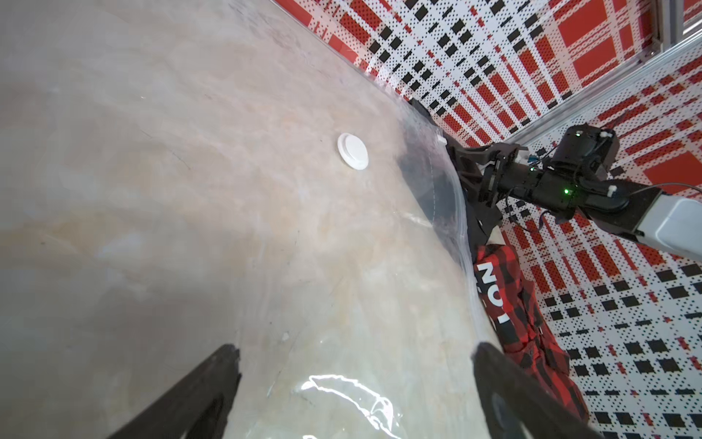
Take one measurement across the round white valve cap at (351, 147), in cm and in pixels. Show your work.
Actual size ≈ 5.7 cm
Edge pixels: (343, 133), (363, 169)
Size in the image = sqrt((363 - 343)^2 + (169 - 133)^2) = 41 px
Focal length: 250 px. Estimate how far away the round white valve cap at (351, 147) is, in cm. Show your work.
Distance from the camera = focal length * actual size / size in the image = 250 * 5.7 / 41 = 34.8 cm
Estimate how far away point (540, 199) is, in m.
0.40
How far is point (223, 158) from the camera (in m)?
0.22
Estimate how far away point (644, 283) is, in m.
0.50
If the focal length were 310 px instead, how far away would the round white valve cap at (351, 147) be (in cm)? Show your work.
Distance from the camera = focal length * actual size / size in the image = 310 * 5.7 / 41 = 43.1 cm
